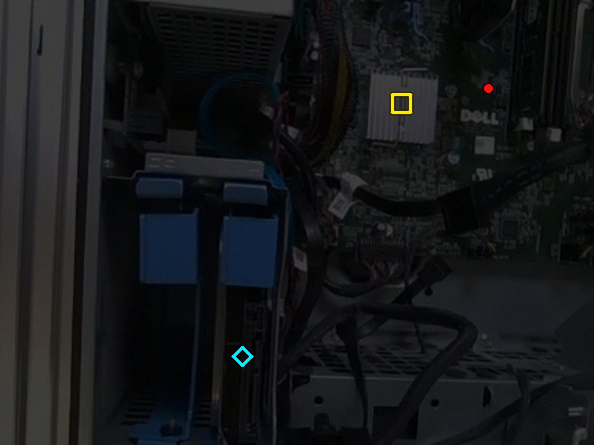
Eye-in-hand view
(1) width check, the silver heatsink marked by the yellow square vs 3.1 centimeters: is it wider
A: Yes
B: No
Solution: A: Yes
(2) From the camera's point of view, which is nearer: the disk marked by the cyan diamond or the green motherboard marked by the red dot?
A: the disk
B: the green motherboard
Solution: A: the disk
